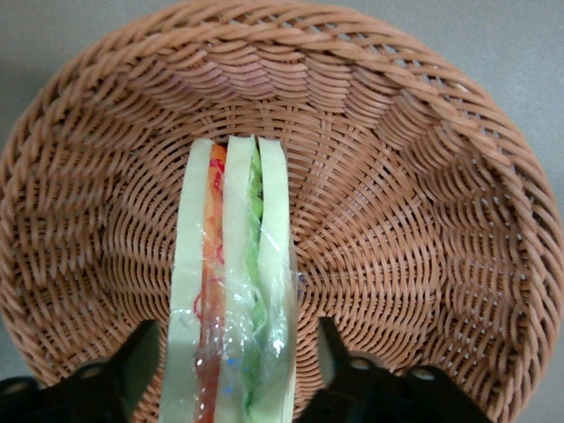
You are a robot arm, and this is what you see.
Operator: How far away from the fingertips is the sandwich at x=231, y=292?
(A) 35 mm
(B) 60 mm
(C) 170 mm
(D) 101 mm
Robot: (A) 35 mm
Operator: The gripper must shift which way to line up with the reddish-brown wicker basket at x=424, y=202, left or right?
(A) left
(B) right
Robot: (B) right
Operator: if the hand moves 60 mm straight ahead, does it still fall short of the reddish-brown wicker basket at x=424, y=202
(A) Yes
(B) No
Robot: (B) No
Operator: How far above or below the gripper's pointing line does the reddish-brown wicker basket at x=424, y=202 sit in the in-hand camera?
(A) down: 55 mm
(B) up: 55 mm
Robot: (B) up: 55 mm
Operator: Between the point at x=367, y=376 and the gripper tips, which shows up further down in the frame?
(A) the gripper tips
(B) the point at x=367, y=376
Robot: (B) the point at x=367, y=376
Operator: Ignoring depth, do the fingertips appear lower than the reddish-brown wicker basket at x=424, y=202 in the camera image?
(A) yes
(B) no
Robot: (A) yes
